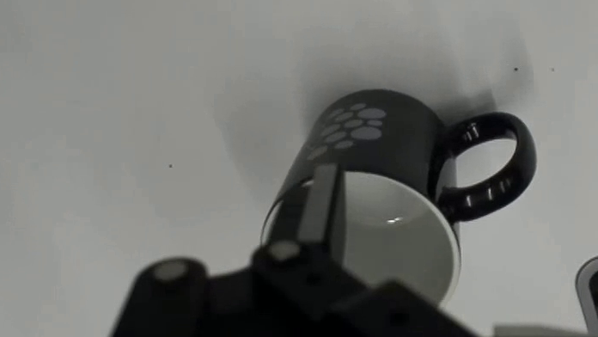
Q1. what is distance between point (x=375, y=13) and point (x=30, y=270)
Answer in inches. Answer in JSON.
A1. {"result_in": 10.9}

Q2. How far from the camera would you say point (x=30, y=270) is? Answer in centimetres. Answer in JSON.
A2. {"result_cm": 43.5}

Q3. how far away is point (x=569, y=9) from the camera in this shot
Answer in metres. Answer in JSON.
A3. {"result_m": 0.289}

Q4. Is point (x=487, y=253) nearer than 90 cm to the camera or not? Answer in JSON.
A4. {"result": true}

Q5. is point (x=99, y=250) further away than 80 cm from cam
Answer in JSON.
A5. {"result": false}

